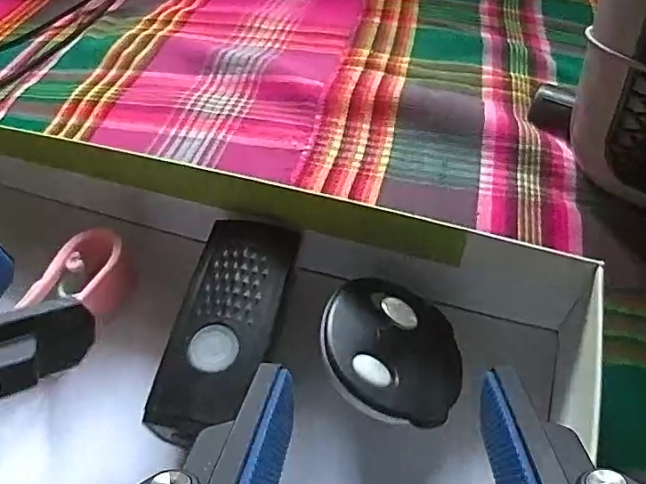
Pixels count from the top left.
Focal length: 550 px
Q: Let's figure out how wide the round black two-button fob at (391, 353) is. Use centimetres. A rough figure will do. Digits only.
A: 4
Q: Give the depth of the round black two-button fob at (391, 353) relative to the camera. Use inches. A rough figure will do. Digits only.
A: 5
